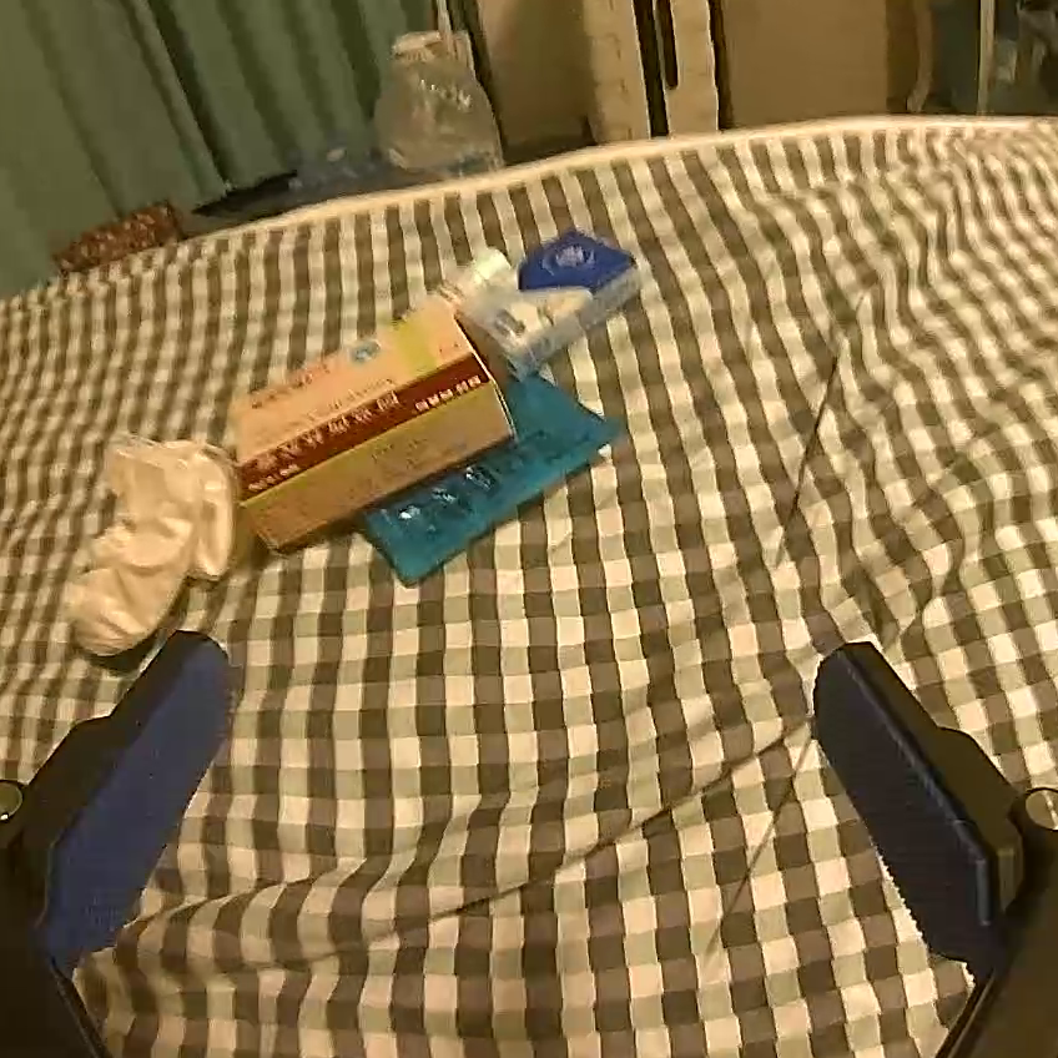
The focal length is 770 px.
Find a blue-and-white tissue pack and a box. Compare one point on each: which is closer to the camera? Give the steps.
Blue-and-white tissue pack: at (572, 286), depth ≈ 32.5 cm
Box: at (404, 404), depth ≈ 27.6 cm
Depths: 27.6 < 32.5
Answer: box
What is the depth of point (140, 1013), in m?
0.16
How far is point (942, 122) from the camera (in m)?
0.41
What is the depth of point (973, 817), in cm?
6.4
